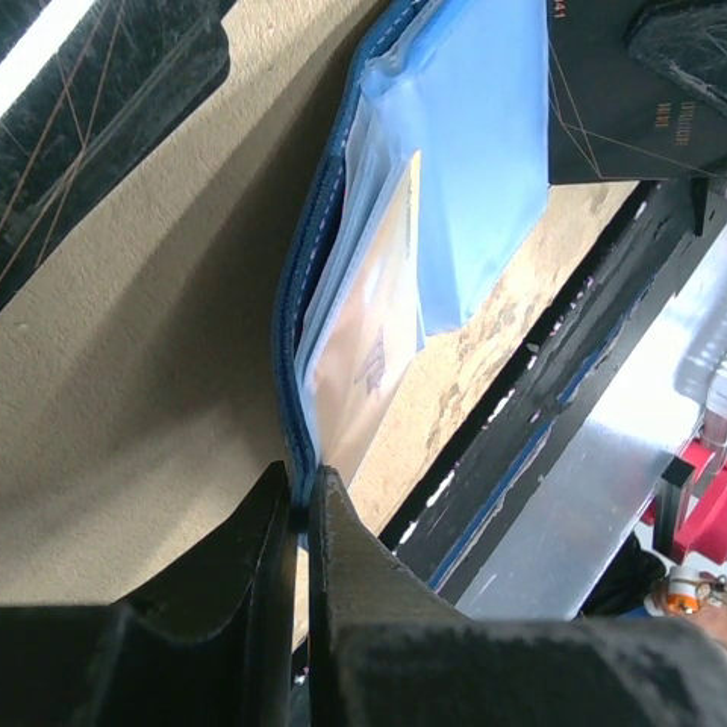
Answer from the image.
Going 66 millimeters along the direction the fingers point: short of the black credit card at [626, 106] still? -> yes
Where is the black credit card at [626, 106] left-right relative to the gripper fingers, and how far? A rough figure will do. -> 89 millimeters to the right
